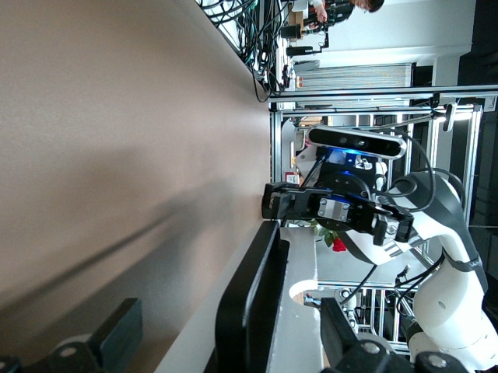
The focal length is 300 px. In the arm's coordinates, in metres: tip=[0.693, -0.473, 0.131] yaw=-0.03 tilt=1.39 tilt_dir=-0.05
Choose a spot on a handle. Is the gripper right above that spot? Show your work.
Handle: pixel (250, 299)
Where the gripper would land: (22, 288)
Offset right in the image ≈ -0.018 m (as if seen from straight overhead; perspective puts the point's pixel right of the landing spot)
Offset up in the image ≈ 0.012 m (as if seen from straight overhead; perspective puts the point's pixel below the landing spot)
Image right, in the arm's axes = (cos(yaw), sin(yaw)) = (cos(-0.03), sin(-0.03)) = (1.000, -0.030)
Image up, in the arm's axes = (-sin(yaw), cos(yaw)) = (0.030, 1.000)
Move = offset right · image right + offset up · image up = -0.018 · (1.000, -0.030) + 0.012 · (0.030, 1.000) = (-0.018, 0.013) m
New position = tip + move = (0.693, -0.473) + (-0.018, 0.013) = (0.675, -0.460) m
Length of the move = √((-0.018)² + 0.013²) = 0.022 m
Lined up (within 0.02 m)? 0.022 ≥ 0.02, so no
